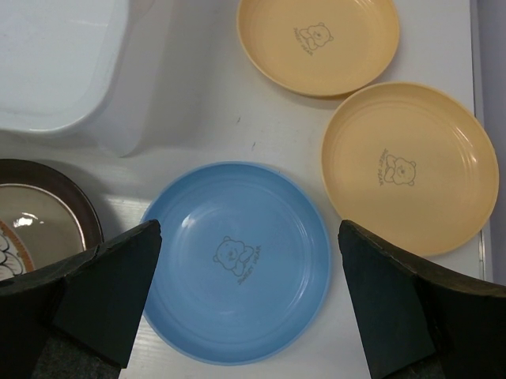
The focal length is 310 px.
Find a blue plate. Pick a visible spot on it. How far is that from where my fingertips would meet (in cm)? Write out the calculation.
Where the fingertips would meet: at (248, 226), depth ≈ 14.9 cm
Blue plate: at (239, 286), depth ≈ 32.6 cm
Forward = object depth − fingertip depth = 32.6 − 14.9 = 17.7 cm
Right of the fingertips ≈ -1.5 cm
Down from the fingertips ≈ 8.5 cm
Distance = √(forward² + right² + down²) = √(17.7² + (-1.5)² + 8.5²) = 19.7 cm
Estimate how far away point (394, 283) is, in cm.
8.8
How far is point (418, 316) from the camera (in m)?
0.074
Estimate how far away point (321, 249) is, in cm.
32.9
